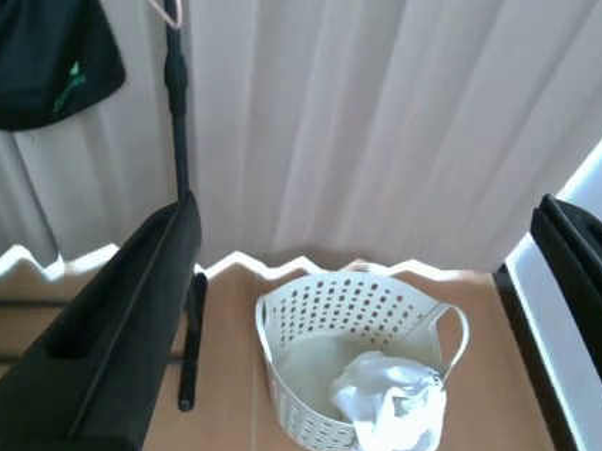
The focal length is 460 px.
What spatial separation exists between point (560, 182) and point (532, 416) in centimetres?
70.8

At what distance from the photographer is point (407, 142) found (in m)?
1.145

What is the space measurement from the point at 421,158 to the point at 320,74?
1.205 feet

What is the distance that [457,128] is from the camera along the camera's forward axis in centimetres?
111.6

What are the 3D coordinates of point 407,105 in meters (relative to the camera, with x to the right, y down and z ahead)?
(0.249, -0.276, 1.056)

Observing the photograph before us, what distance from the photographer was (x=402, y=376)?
101.0cm

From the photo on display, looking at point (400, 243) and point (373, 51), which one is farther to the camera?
point (400, 243)

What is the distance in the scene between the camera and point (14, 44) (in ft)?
2.499

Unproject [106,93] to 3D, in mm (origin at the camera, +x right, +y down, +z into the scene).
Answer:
(-383, -261, 942)

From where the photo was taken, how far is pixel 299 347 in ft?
4.321

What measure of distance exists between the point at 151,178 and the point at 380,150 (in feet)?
1.956

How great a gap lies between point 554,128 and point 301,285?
0.757 metres

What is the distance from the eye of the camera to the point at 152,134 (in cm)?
113.0

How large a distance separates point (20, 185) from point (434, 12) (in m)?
1.028

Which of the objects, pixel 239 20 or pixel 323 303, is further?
pixel 323 303

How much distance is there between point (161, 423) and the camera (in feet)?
3.851

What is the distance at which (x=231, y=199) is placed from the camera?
4.212 ft

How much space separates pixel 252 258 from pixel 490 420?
0.871 m

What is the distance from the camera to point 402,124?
109.5 cm

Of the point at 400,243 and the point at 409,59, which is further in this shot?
the point at 400,243

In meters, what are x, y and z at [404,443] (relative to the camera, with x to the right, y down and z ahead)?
(0.217, 0.453, 0.930)
